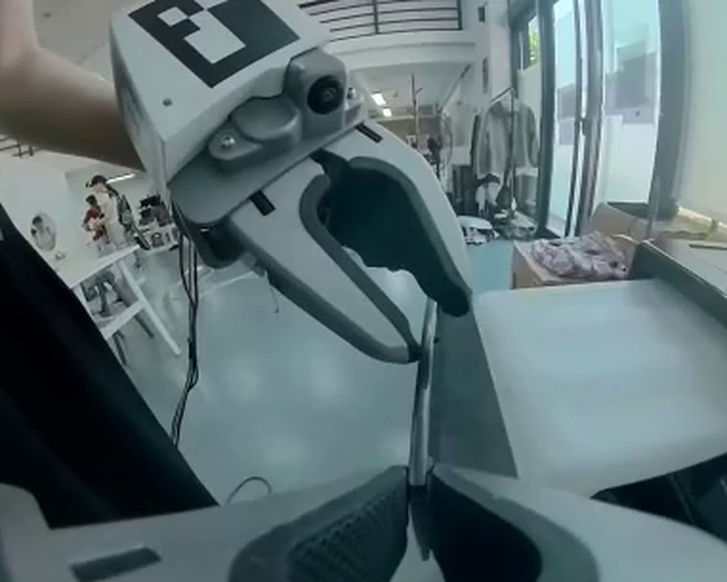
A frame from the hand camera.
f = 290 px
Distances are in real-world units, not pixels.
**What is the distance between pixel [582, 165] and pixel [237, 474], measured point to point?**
about 2.96 meters

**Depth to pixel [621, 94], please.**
about 1.20 meters

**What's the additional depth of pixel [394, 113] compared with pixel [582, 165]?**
about 2.65 meters

